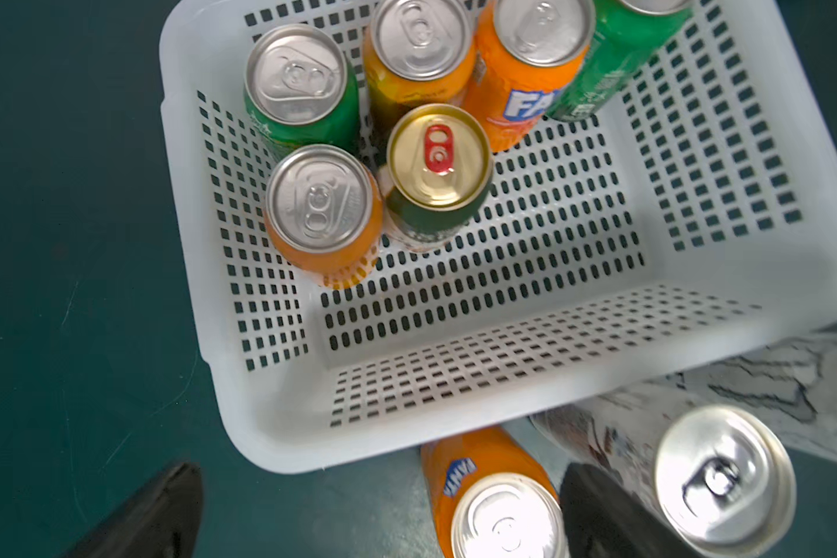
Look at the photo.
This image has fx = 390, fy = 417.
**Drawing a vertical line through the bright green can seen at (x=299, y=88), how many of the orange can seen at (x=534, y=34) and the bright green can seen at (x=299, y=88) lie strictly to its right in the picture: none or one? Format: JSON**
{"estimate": "one"}

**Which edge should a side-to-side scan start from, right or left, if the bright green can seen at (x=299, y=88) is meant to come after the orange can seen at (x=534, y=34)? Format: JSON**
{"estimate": "right"}

